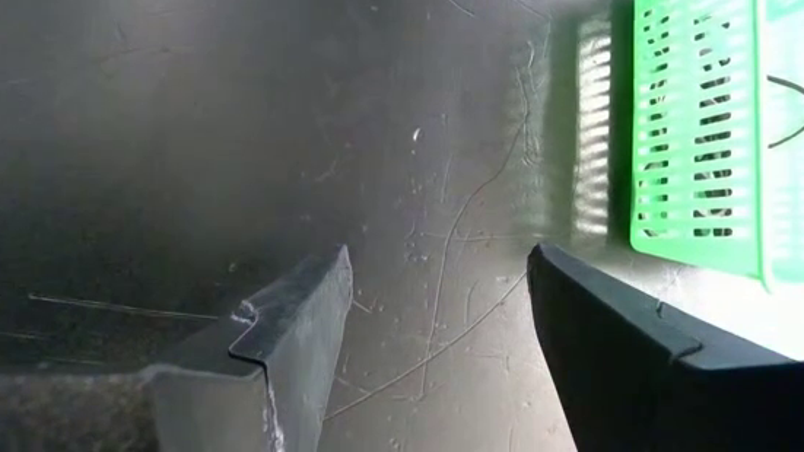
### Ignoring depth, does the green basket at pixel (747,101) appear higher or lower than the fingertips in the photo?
higher

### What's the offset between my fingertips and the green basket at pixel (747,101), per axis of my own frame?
4.2 inches to the right; 1.1 inches up; 2.6 inches forward

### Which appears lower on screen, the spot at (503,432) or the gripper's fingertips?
the spot at (503,432)

